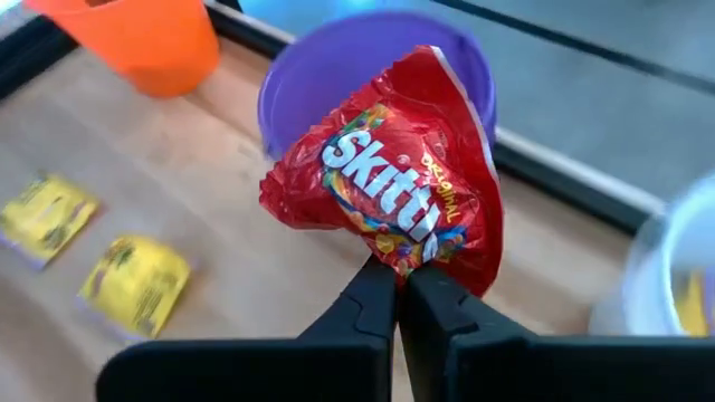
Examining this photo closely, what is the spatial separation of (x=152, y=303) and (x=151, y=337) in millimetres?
27

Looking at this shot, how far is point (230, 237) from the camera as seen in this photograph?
317mm

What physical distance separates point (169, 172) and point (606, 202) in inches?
15.36

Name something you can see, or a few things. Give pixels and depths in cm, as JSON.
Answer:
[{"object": "red packet", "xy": [393, 254], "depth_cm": 9.3}]

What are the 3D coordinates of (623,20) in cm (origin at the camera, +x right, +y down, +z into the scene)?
(112.8, -78.8, 156.3)

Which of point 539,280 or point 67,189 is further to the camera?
point 67,189

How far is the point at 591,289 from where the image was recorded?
26.5cm

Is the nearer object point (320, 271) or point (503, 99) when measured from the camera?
point (320, 271)

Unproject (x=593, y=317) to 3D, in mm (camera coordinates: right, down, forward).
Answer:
(159, 81, 249)

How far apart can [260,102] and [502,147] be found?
201 millimetres

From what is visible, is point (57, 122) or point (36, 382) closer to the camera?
point (36, 382)

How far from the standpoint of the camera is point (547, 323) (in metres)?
0.258

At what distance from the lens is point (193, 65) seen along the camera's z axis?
39.2 centimetres

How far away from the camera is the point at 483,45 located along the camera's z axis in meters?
1.582

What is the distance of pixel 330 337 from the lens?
57 mm

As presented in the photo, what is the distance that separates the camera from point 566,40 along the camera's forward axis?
154.4 centimetres

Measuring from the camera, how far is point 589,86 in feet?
4.643
